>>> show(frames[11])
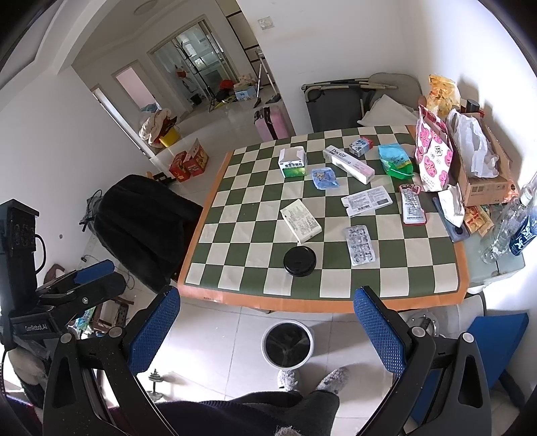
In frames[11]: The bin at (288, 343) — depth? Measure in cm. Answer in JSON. {"value_cm": 103.1}
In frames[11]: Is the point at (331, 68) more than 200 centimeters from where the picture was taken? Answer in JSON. {"value": false}
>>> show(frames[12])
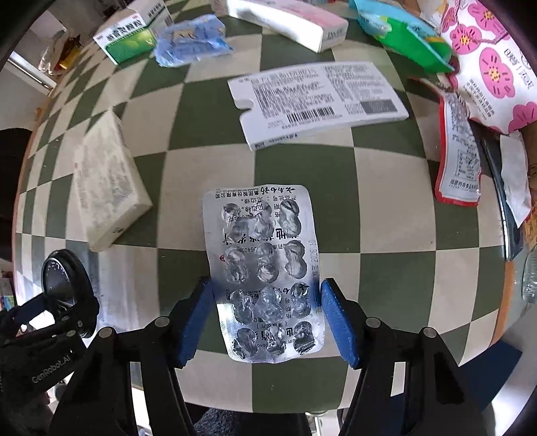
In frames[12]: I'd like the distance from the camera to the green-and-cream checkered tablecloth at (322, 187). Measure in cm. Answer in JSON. {"value_cm": 11.2}
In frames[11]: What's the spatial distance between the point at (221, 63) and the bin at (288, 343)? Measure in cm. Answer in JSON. {"value_cm": 458.3}
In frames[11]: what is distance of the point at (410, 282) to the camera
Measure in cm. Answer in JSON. {"value_cm": 41.5}
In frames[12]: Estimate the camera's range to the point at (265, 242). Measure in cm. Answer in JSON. {"value_cm": 10.8}
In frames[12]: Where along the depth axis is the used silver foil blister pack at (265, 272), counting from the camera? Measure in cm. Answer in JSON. {"value_cm": 10.6}
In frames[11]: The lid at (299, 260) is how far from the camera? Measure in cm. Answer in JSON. {"value_cm": 54.5}
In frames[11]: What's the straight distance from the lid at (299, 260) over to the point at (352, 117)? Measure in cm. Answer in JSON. {"value_cm": 118.2}
